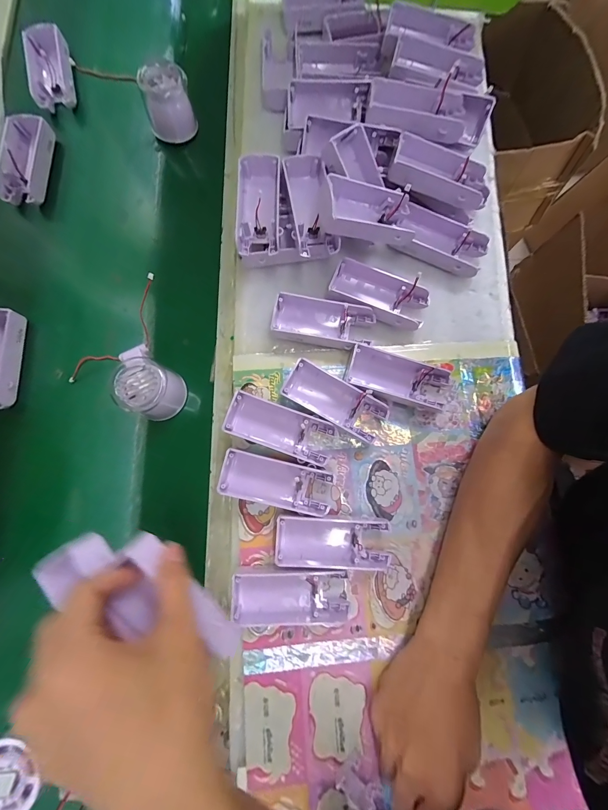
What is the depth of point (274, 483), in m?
0.307
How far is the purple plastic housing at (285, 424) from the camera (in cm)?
32.7
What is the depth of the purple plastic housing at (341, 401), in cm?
33.1
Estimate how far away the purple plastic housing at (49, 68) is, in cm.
41.1
